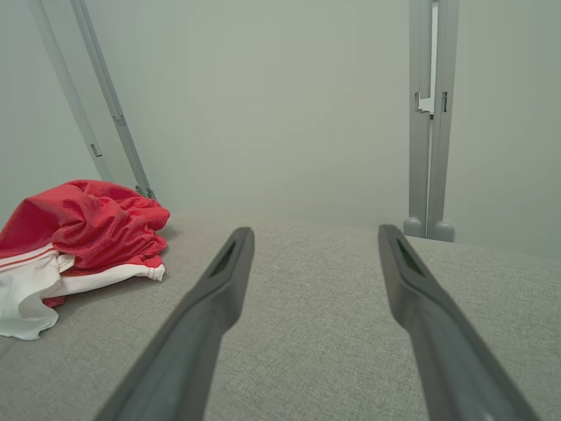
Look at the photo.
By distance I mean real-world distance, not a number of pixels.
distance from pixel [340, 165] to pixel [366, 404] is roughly 57.5 centimeters
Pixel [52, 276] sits 35.4 centimeters from the camera.
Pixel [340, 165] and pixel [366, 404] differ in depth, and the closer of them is pixel [366, 404].
